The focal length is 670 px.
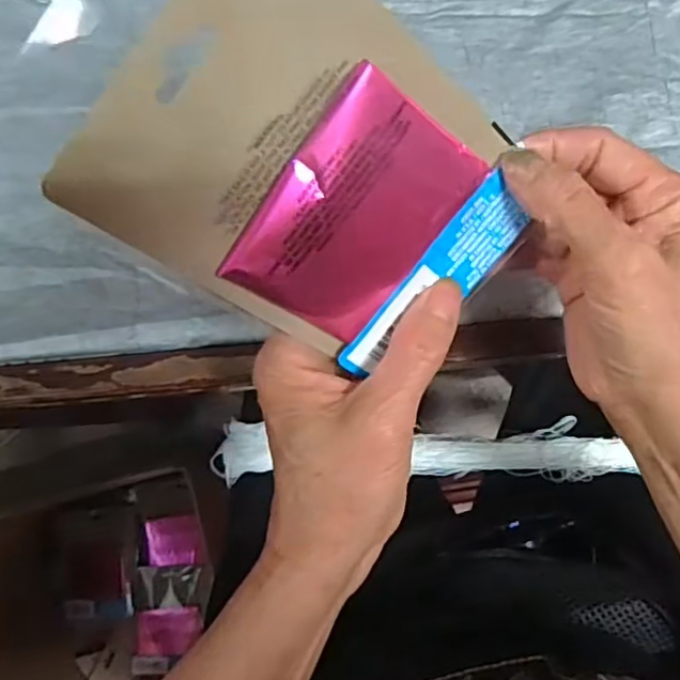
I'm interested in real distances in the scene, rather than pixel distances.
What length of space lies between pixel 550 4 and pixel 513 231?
217 millimetres

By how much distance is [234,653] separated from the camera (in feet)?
0.970

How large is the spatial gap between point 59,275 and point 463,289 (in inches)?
9.54

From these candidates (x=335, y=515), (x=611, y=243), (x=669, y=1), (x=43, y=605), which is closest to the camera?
(x=611, y=243)

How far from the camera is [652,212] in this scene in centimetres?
25.8

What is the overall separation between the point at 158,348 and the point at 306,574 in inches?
6.57

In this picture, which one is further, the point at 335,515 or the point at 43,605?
the point at 43,605

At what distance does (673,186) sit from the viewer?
9.99 inches

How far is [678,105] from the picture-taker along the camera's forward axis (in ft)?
1.273

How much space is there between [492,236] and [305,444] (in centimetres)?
11.4

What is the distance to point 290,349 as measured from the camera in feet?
0.915

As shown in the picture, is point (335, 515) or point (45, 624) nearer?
point (335, 515)

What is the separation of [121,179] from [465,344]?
0.692 feet

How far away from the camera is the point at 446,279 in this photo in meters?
0.280

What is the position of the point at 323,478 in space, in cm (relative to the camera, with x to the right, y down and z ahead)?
(-0.5, 5.4, 26.8)

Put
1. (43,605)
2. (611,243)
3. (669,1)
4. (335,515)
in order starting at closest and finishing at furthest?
(611,243), (335,515), (669,1), (43,605)

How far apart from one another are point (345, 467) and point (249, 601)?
7.7cm

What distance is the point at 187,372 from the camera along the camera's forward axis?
1.241 ft

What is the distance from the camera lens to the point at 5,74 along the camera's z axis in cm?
42.4

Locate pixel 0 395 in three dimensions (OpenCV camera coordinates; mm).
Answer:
(-173, 29, 390)

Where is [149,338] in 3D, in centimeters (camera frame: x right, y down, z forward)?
(-10.0, -0.1, 39.1)

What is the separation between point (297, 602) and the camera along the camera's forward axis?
0.283 meters

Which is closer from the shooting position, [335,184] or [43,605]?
[335,184]
